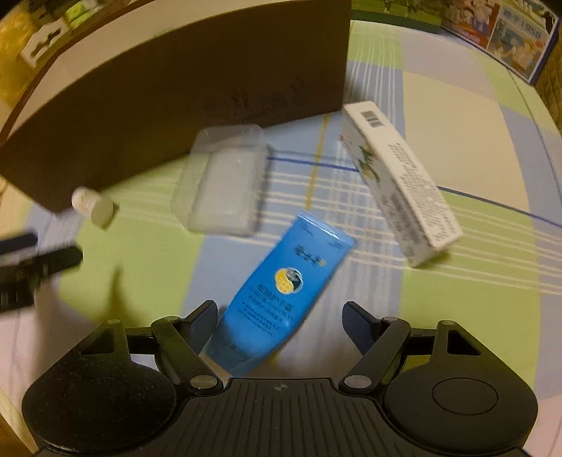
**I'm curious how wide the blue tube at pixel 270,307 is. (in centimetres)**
about 4.4 centimetres

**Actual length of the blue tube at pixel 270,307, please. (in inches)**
about 4.8 inches

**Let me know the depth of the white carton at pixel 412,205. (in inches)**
about 5.8 inches

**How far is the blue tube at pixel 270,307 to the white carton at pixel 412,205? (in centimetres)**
about 11.0 centimetres

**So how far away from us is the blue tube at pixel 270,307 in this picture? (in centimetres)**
about 16.4 centimetres

